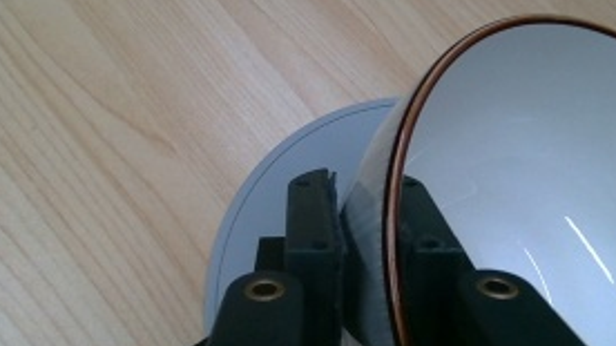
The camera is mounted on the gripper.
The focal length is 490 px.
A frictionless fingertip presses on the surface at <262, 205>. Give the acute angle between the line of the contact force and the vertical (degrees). 0°
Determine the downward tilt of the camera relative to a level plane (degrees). 63°
